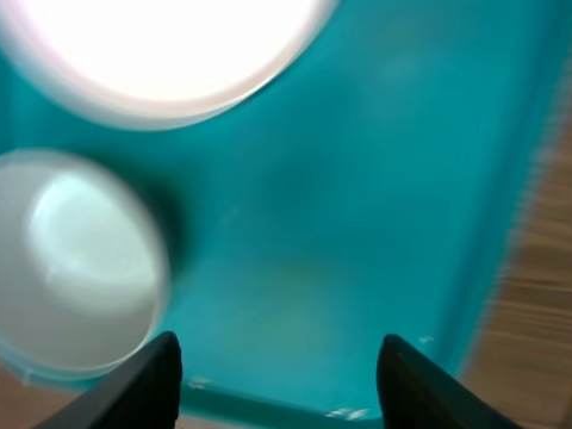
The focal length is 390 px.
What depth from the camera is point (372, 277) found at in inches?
9.05

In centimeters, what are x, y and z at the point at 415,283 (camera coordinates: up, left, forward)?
(-4.0, -7.6, 22.8)

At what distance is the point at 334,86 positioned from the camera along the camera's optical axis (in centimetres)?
20.3

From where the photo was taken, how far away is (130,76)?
0.677 feet

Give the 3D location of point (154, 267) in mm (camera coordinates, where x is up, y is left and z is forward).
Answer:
(-32, 80, 232)

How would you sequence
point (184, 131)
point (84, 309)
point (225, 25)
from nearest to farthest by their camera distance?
point (225, 25) < point (184, 131) < point (84, 309)

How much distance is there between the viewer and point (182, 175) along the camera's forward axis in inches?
8.80

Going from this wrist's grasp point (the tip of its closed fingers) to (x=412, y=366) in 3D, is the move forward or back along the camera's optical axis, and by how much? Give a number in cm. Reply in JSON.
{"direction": "back", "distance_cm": 2.0}

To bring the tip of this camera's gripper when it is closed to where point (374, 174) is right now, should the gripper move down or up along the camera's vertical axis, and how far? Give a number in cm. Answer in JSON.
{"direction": "up", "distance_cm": 5.6}

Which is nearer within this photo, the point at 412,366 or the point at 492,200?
the point at 412,366

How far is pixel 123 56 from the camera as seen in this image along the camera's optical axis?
0.205 m

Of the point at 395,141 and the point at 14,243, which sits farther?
the point at 14,243

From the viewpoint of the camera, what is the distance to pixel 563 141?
0.203 m

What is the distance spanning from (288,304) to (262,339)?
0.100ft

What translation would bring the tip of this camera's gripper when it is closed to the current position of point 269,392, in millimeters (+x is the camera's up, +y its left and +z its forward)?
(-85, 9, 163)

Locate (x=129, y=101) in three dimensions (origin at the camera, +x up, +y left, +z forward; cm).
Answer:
(6.2, 8.7, 21.1)

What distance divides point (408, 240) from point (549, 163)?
0.084 metres

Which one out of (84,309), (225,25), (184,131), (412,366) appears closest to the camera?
(412,366)

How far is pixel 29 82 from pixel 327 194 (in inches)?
7.19

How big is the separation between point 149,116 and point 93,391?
178mm

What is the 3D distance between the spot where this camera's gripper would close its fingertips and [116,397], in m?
0.042

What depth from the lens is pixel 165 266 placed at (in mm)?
233

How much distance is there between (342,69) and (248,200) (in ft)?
0.288

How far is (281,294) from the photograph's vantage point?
0.238 m

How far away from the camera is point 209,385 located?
0.855ft

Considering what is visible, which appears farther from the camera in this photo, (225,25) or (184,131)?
(184,131)

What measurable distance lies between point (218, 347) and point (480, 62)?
0.734 ft
